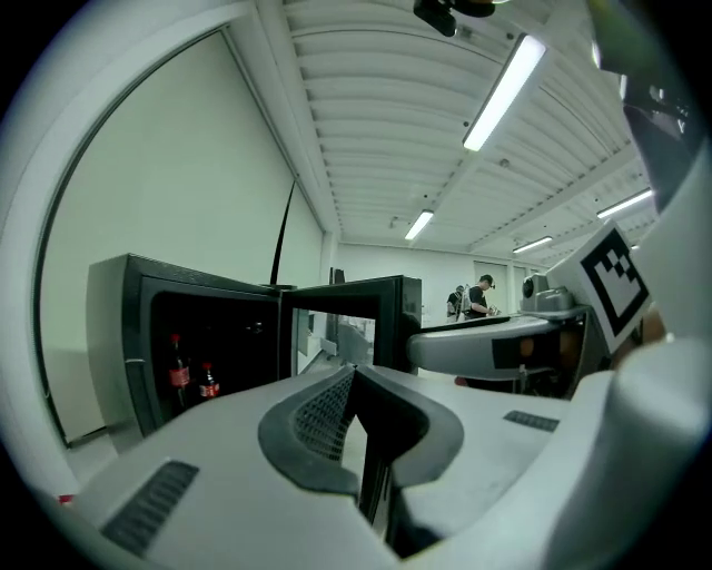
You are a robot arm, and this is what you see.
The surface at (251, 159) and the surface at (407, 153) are 1.80 m apart.
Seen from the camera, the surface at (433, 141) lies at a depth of 1.53 m.
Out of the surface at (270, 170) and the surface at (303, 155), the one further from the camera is the surface at (303, 155).
